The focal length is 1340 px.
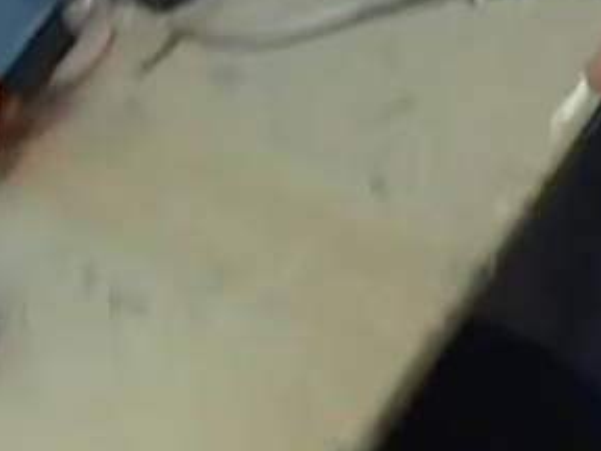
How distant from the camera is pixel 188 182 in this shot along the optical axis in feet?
1.324

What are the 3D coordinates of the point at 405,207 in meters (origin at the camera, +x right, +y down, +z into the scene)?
(0.030, -0.005, 0.394)

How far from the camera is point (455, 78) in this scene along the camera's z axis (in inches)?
16.96

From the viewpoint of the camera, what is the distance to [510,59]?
43.3 centimetres

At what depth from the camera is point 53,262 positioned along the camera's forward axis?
0.375 meters

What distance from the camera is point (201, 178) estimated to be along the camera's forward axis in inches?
15.97

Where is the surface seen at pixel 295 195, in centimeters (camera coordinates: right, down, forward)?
(-0.2, -0.9, 40.2)

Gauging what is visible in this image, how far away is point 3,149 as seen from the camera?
403 millimetres

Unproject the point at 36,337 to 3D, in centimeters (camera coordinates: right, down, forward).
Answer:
(-7.1, 3.0, 36.0)

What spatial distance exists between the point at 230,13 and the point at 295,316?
10.8 cm

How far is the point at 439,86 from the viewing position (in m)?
0.430

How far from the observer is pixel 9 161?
40.1 cm

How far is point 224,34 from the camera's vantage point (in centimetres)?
29.4
